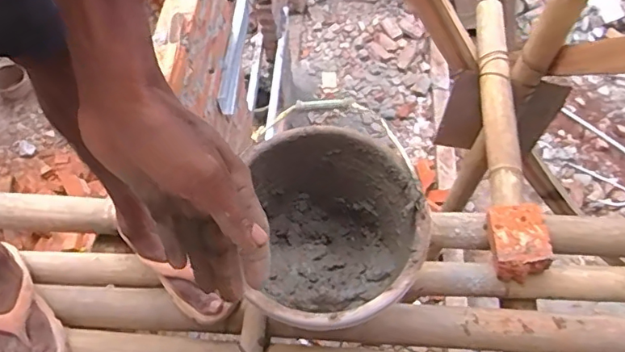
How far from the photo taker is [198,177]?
29.1cm

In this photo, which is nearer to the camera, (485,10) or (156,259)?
(156,259)

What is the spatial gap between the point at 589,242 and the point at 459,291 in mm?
222

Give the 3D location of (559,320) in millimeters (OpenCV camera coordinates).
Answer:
(362, 212, 772)

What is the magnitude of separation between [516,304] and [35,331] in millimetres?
725

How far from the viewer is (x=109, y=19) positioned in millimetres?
286

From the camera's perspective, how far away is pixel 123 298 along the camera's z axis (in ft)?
2.756

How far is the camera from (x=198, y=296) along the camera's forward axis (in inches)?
30.44

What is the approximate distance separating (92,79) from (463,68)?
97.6cm

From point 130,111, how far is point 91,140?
39mm

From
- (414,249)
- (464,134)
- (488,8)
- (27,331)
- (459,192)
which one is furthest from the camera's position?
(459,192)

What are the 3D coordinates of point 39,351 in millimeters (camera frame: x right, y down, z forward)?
(-389, 250, 749)

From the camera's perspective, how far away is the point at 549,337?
763 mm

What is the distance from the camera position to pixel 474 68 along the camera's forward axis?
1.106m

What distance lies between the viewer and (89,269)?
0.861m

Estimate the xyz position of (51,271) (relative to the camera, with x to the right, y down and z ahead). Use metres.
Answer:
(-0.423, 0.155, 0.851)

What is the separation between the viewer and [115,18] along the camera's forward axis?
11.28 inches

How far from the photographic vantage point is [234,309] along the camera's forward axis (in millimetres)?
796

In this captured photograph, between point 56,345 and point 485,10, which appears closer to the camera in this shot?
point 56,345

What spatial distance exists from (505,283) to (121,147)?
668 millimetres

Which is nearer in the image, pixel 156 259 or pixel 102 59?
pixel 102 59

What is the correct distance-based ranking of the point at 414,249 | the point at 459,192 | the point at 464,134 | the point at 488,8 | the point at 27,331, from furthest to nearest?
the point at 459,192, the point at 464,134, the point at 488,8, the point at 27,331, the point at 414,249

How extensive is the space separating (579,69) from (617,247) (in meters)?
0.318
